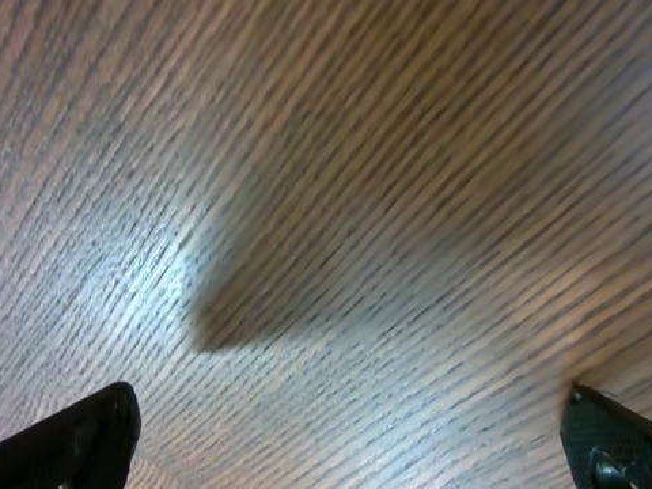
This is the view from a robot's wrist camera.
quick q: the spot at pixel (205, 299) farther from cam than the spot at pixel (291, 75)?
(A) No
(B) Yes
(B)

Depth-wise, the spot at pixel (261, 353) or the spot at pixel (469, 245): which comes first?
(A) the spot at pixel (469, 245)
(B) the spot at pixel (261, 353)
(A)

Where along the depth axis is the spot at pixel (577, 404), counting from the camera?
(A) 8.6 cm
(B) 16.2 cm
(A)

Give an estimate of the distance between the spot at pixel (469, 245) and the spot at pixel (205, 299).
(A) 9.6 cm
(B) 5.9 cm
(B)

